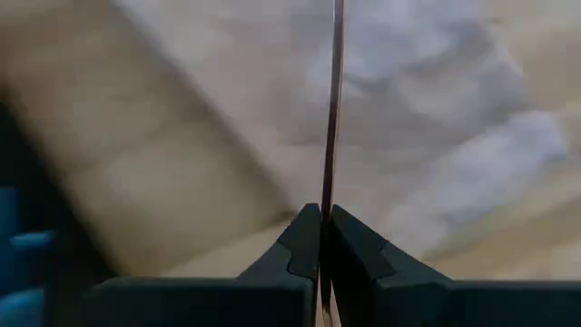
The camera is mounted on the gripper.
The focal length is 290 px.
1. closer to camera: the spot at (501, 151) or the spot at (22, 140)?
The closer one is the spot at (22, 140).
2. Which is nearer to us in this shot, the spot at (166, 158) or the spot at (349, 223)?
I'd say the spot at (349, 223).
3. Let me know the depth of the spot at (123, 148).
The spot at (123, 148) sits about 0.147 m away.
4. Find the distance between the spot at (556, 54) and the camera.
The spot at (556, 54) sits about 0.152 m away.
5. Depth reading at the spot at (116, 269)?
It's 0.162 m away.
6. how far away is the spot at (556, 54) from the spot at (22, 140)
Looks like 0.269 m.
